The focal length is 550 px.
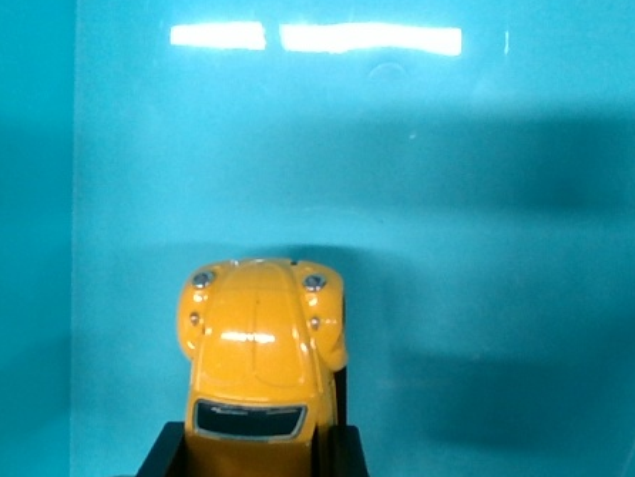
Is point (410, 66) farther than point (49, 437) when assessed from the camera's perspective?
No

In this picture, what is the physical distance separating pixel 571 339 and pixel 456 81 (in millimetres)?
95

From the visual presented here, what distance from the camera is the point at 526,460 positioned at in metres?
0.204

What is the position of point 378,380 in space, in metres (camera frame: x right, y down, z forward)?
(0.023, 0.054, 0.207)

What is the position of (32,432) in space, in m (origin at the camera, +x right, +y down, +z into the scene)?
(-0.111, 0.075, 0.205)

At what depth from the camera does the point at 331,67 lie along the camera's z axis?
18.3cm

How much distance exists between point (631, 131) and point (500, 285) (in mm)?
61

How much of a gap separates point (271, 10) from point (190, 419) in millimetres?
130

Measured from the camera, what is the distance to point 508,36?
6.79 inches

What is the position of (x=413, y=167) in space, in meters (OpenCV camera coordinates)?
(0.032, -0.023, 0.186)

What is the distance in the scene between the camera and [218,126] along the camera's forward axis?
19.4 centimetres

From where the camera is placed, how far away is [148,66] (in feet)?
0.634

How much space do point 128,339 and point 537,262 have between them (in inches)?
6.21

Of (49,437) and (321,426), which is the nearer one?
(321,426)

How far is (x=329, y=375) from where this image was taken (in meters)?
0.147

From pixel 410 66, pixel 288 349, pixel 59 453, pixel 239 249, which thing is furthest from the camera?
pixel 59 453

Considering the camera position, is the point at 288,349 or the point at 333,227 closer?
the point at 288,349

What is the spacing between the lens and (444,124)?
18.2cm

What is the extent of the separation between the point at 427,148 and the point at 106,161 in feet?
0.382

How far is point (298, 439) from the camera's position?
13.3 centimetres

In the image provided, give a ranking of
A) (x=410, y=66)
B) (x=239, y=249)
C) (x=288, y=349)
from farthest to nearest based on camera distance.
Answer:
(x=239, y=249) > (x=410, y=66) > (x=288, y=349)

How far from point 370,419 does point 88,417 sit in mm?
122

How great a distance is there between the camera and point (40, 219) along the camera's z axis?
0.190 m
